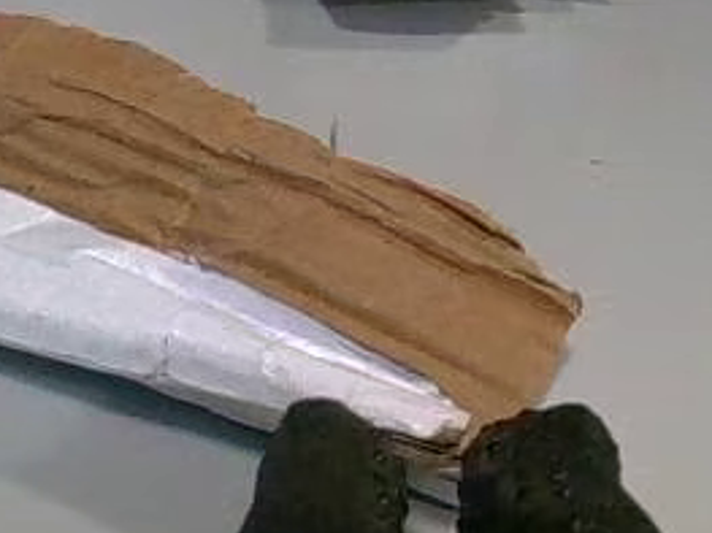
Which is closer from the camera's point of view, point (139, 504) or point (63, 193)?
point (139, 504)

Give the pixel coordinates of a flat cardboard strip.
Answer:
(139, 252)

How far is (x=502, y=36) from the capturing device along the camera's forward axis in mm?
224

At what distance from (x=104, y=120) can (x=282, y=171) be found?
27 mm

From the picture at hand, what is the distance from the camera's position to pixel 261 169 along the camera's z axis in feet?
0.52

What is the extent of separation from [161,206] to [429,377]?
0.05 meters

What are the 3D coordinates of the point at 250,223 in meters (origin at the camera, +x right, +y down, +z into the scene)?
(-0.014, -0.005, 0.148)

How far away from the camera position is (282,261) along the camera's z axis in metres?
0.14

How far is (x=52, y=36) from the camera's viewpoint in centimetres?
17.1

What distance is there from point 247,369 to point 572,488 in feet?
0.17

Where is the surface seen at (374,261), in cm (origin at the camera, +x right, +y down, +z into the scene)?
(0.2, 0.0, 14.5)

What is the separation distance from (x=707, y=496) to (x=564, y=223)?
0.186ft

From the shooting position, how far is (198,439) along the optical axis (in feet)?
0.41

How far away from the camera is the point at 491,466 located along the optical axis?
86 mm

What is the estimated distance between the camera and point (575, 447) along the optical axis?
86 millimetres

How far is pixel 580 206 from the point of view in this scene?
176 millimetres

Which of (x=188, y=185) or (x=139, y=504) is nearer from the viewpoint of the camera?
(x=139, y=504)
